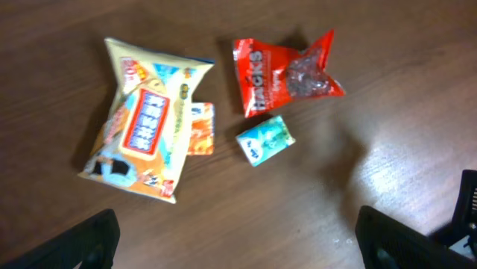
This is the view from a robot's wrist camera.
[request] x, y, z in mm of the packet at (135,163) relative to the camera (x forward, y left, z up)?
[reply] (322, 139, -38)
